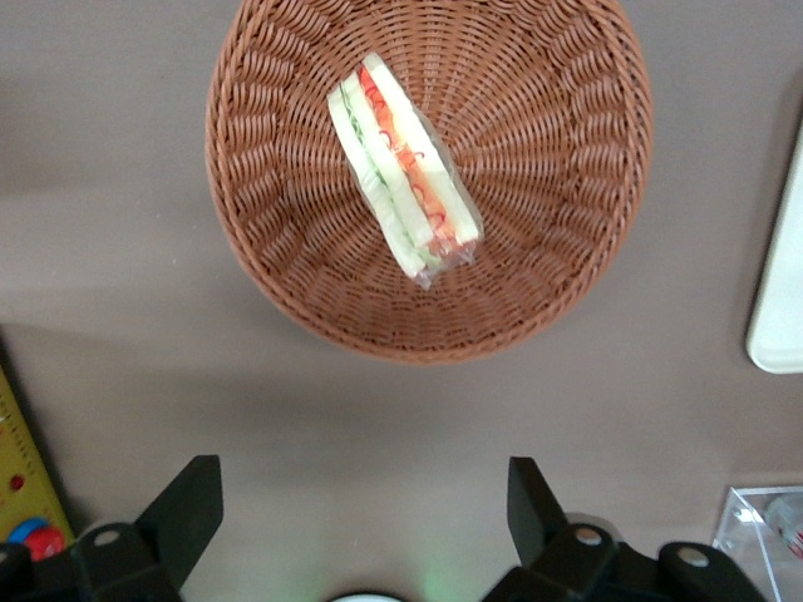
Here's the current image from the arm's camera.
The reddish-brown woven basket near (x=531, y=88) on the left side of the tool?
nope
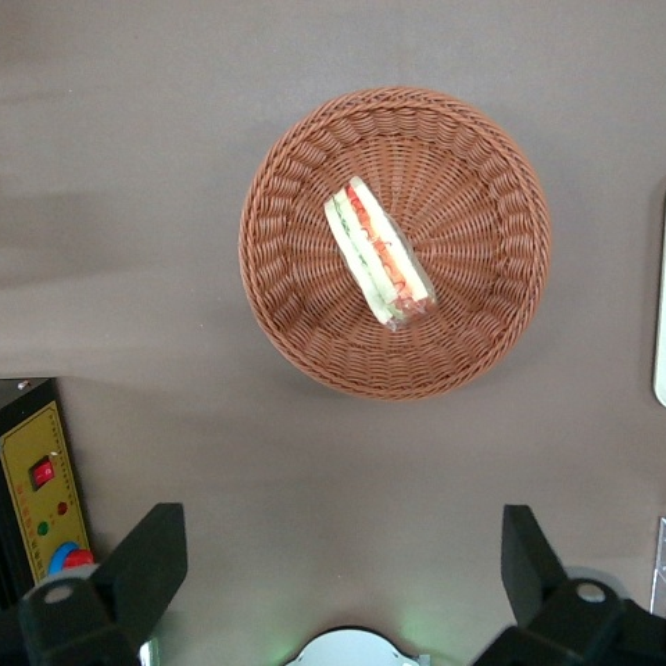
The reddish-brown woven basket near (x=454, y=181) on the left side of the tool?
nope
